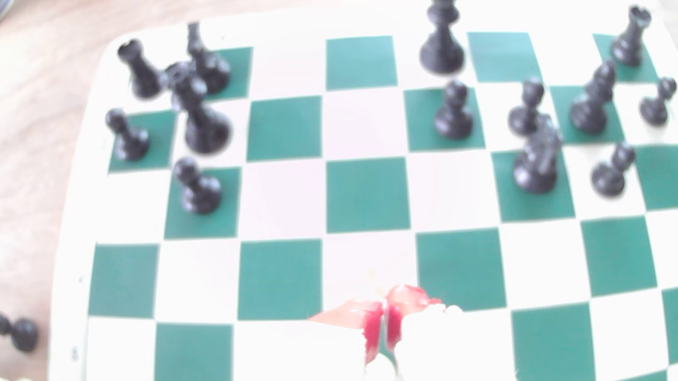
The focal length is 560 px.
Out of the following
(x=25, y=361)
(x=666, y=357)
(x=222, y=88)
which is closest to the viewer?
(x=666, y=357)

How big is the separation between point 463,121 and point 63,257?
0.20 metres

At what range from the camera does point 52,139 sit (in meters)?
0.28

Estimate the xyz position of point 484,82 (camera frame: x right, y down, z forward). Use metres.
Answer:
(0.073, -0.054, 0.266)

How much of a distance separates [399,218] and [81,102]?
0.20m

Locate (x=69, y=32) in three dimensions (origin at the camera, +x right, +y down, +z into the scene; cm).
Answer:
(-18.5, -10.9, 32.6)

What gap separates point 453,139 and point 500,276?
6.8 cm

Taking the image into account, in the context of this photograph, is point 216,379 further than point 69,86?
No

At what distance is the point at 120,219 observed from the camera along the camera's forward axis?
0.25 metres

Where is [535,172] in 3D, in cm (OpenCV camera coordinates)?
(8.5, -0.8, 22.9)

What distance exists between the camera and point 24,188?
0.888ft

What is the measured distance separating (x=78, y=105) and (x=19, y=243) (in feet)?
0.29

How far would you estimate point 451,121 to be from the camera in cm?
24.8

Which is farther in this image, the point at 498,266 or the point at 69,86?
the point at 69,86

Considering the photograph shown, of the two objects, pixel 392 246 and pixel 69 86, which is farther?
pixel 69 86

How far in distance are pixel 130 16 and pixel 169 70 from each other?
13.2cm

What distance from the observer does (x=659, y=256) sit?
0.21m

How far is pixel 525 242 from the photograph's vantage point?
226 mm

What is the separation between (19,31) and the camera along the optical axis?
33.9 cm

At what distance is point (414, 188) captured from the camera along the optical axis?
244 millimetres

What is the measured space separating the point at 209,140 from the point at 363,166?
0.243ft

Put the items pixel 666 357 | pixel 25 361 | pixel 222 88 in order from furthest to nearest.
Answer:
pixel 222 88 > pixel 25 361 > pixel 666 357

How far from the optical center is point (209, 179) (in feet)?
0.81
